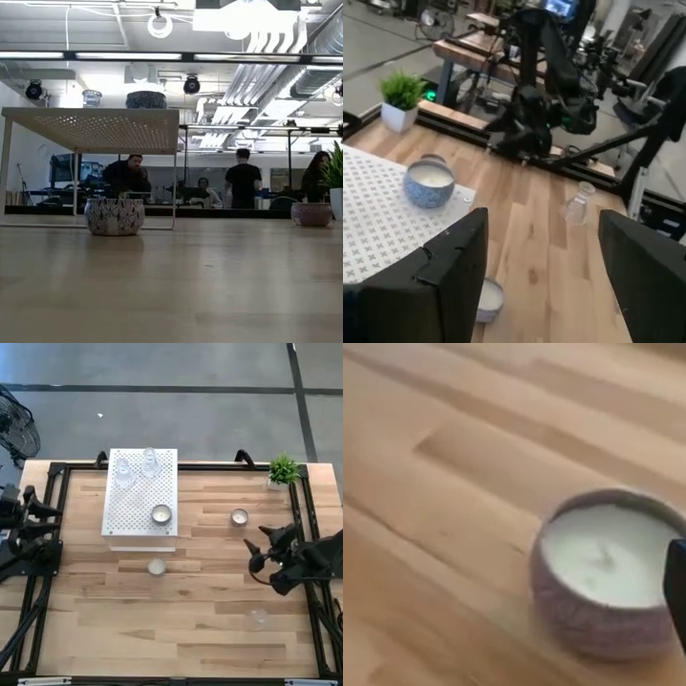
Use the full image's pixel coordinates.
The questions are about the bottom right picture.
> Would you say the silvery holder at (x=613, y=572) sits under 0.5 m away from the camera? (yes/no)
yes
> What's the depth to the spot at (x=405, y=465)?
Approximately 32.1 cm.
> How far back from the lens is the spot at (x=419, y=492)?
It's about 30.8 cm away.
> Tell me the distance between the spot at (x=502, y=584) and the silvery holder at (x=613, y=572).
Looks like 5.2 cm.
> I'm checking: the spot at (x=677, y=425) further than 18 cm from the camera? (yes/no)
yes
